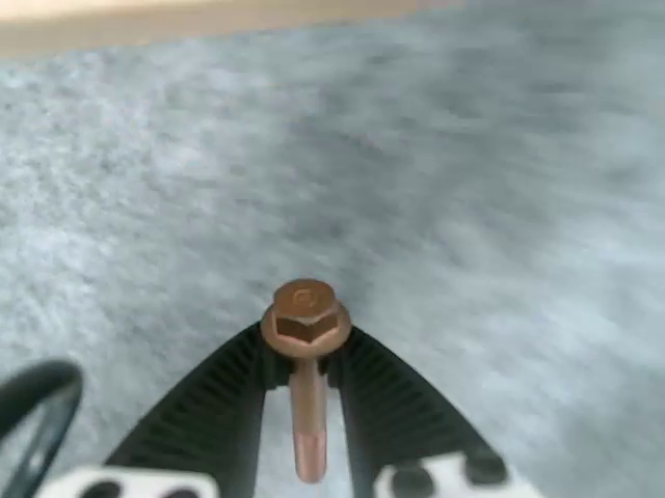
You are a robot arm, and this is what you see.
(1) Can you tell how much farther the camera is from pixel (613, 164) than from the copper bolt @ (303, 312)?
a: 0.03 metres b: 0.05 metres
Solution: a
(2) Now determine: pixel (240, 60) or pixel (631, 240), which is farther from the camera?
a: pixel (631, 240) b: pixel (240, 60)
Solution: a
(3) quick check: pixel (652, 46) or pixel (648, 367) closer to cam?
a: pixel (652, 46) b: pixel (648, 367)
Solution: a
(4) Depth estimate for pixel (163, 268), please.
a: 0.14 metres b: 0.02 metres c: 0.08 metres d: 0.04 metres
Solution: a
